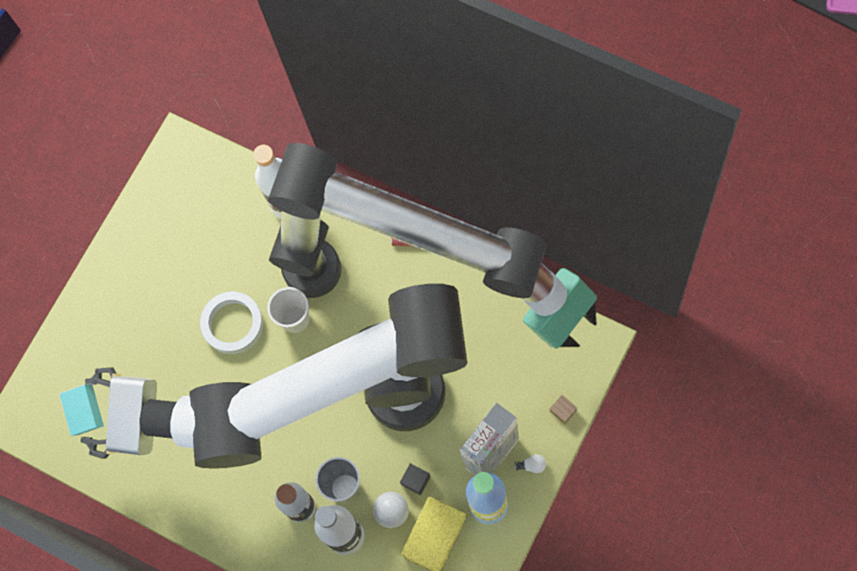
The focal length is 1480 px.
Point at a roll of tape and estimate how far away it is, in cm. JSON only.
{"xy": [221, 302], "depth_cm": 248.7}
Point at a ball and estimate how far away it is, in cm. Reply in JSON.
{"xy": [390, 509], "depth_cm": 232.5}
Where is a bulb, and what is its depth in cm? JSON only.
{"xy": [532, 464], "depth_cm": 235.8}
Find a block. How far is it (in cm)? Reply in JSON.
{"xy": [415, 479], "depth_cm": 235.7}
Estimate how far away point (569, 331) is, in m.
2.295
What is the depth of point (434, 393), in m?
2.396
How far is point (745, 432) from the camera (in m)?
3.236
